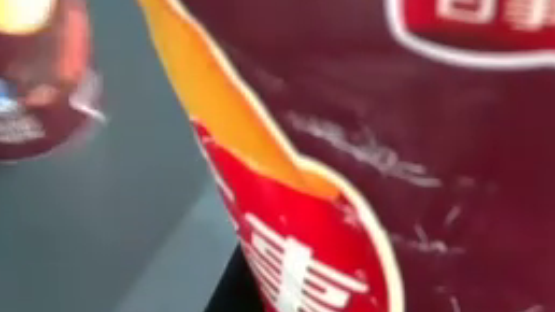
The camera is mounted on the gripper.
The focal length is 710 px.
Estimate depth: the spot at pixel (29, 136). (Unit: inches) 12.4 in.
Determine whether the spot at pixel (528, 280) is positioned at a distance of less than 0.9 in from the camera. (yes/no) No.
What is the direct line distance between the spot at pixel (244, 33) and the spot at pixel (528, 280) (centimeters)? 2.8 cm.
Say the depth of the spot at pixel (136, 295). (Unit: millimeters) 279 mm.
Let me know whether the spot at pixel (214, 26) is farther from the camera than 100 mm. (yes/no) No.
